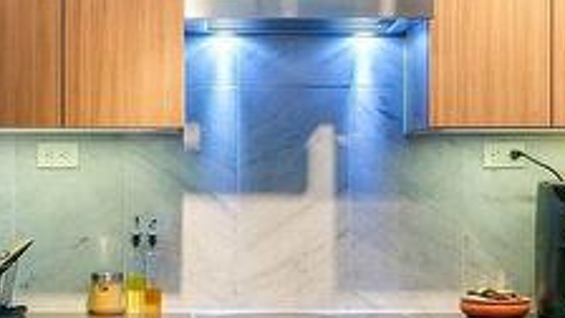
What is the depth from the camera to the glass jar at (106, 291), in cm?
301.2
